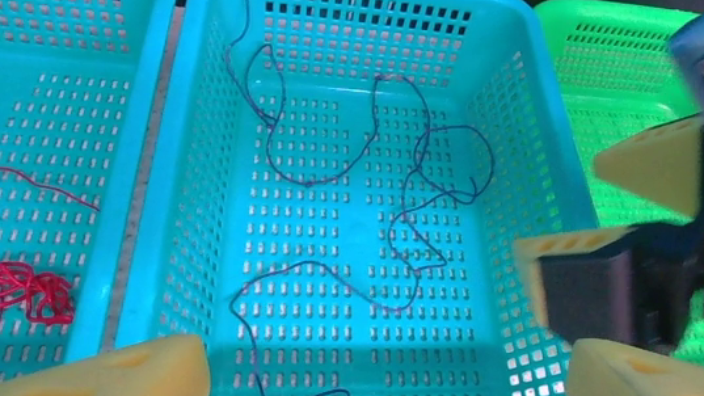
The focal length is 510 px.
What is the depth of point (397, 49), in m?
0.434
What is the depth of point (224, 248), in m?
0.359
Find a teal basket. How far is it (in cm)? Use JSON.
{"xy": [454, 379], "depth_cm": 35.1}
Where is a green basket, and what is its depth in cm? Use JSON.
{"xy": [623, 88], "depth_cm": 51.6}
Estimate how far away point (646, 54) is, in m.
0.486
